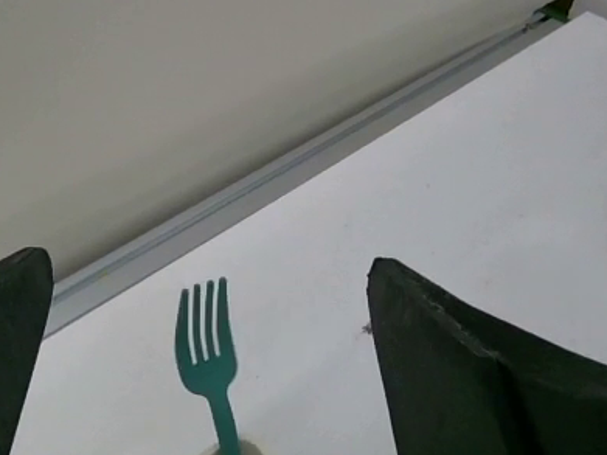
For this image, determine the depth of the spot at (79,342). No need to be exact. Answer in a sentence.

The depth is 0.45 m.

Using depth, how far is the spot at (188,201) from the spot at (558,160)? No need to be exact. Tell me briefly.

Looks like 0.35 m.

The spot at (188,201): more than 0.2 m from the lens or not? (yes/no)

yes

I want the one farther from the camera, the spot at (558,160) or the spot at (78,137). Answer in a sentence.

The farther one is the spot at (558,160).

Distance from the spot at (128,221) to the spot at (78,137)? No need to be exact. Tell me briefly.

About 0.11 m.

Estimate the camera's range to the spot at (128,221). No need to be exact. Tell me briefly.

0.51 m from the camera.

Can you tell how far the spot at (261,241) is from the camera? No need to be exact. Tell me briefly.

About 0.52 m from the camera.

